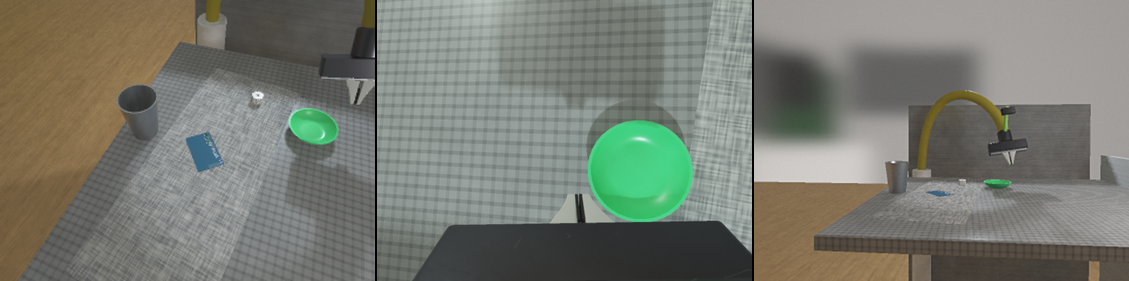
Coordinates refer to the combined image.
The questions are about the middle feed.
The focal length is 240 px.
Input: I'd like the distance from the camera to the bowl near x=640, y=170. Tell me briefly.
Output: The camera sees the bowl near x=640, y=170 at a depth of 24.0 cm.
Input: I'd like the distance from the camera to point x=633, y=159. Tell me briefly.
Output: The camera sees point x=633, y=159 at a depth of 24.2 cm.
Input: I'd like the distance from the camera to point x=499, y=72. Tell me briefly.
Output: The camera sees point x=499, y=72 at a depth of 27.5 cm.
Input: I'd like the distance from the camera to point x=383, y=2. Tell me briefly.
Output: The camera sees point x=383, y=2 at a depth of 30.7 cm.
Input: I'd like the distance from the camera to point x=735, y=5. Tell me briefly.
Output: The camera sees point x=735, y=5 at a depth of 24.2 cm.
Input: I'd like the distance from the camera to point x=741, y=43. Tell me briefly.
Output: The camera sees point x=741, y=43 at a depth of 23.8 cm.
